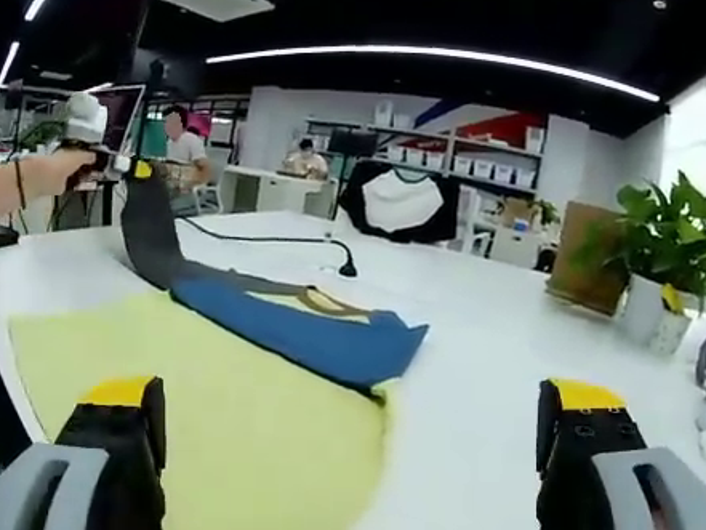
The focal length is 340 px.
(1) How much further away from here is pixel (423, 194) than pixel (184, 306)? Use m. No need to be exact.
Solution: 0.9
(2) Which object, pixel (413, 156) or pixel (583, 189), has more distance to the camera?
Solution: pixel (413, 156)
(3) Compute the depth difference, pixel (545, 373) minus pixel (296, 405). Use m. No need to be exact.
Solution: 0.1
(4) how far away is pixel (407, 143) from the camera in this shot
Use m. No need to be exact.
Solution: 5.2
